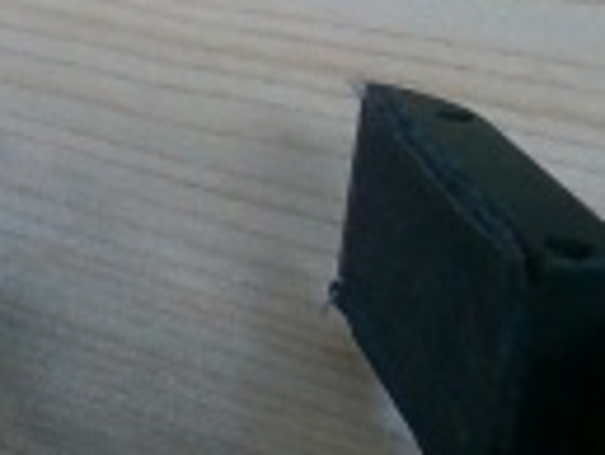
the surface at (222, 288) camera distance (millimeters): 117
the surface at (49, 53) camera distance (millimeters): 127
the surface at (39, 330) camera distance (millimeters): 110
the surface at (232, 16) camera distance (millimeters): 135
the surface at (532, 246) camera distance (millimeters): 76
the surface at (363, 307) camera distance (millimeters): 111
